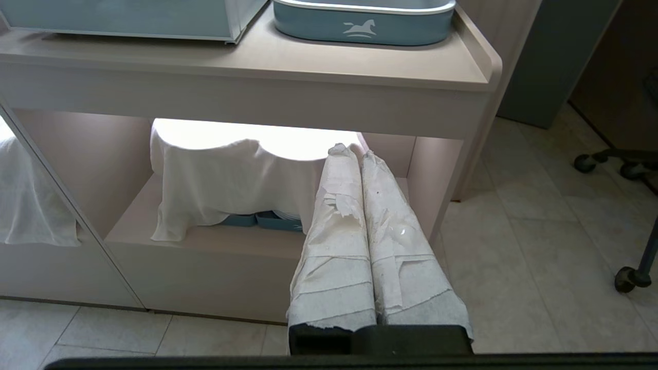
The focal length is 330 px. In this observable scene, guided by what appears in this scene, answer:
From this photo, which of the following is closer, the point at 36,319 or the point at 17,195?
the point at 17,195

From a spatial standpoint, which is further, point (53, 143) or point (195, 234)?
point (195, 234)

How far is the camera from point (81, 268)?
972mm

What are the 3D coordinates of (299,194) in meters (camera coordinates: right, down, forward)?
(-0.072, 0.021, 0.782)

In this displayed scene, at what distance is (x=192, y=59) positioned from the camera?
0.52 metres

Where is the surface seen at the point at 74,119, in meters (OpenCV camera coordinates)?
(-0.579, -0.147, 0.748)

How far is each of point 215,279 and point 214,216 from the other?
205 mm

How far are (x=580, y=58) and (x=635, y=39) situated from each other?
281 mm

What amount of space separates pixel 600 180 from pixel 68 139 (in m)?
2.17

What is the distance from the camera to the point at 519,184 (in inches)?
64.40

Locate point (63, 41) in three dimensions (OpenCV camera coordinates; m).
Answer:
(-0.450, -0.242, 0.559)

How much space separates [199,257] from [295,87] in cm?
57.6

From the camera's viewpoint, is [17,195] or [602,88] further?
[602,88]

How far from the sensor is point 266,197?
824 mm

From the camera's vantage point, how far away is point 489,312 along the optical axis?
1188 mm

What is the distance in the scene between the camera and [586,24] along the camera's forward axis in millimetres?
1638

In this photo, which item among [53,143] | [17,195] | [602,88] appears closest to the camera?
[53,143]

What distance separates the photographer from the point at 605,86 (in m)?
1.94

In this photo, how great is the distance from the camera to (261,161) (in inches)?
30.52

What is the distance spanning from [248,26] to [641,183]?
6.726 ft

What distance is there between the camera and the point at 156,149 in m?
0.86

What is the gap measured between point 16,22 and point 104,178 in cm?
40.7

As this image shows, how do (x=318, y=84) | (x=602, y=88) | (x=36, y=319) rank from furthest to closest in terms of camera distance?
(x=602, y=88)
(x=36, y=319)
(x=318, y=84)
